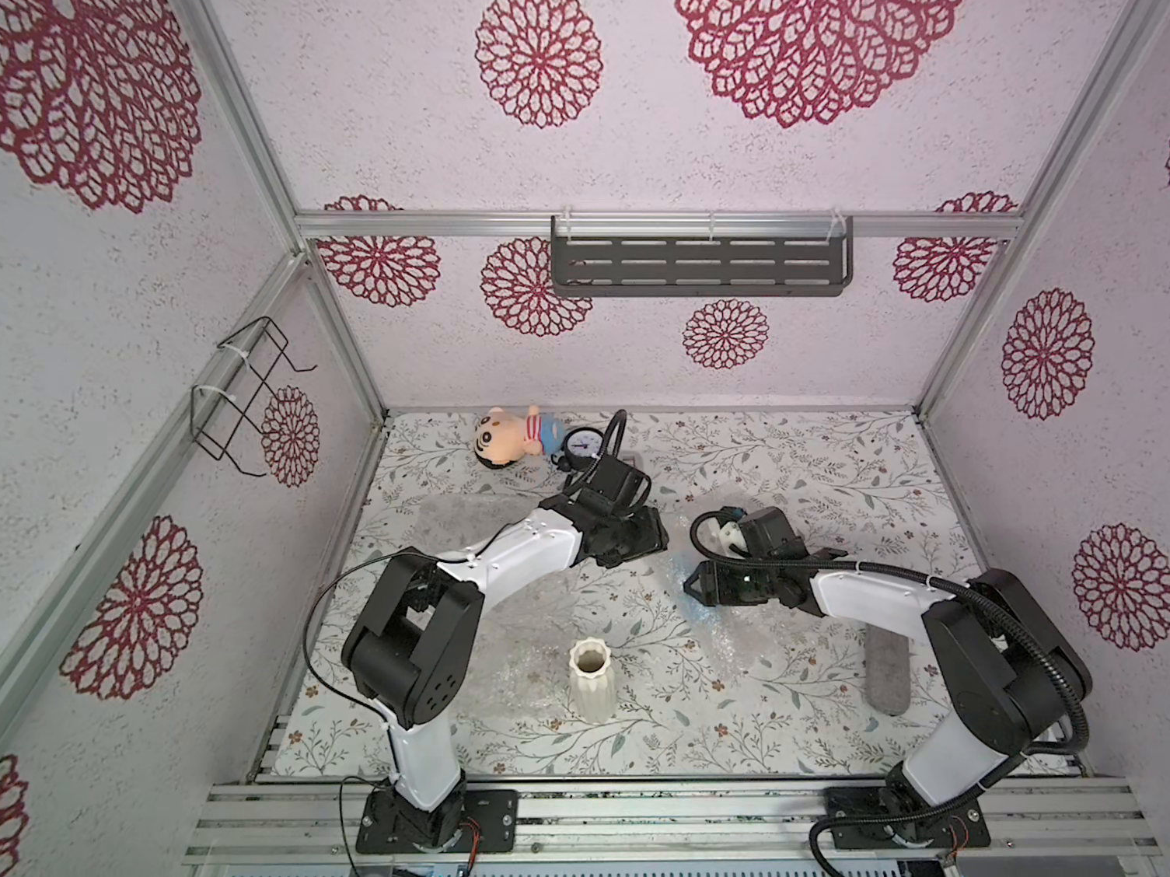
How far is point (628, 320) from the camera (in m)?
1.125
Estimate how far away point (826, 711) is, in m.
0.848
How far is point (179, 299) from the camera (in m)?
0.726
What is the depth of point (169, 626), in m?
0.713
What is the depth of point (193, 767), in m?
0.740
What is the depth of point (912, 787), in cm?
65.4
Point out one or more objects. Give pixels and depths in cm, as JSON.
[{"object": "plush boy doll", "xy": [500, 438], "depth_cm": 108.9}, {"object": "cream ribbed vase", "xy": [593, 693], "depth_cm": 73.2}, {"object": "aluminium rail base frame", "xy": [235, 821], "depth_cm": 76.8}]
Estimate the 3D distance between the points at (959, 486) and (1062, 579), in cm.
30.1
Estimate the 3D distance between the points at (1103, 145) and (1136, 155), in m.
0.073
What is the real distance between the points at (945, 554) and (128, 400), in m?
1.207
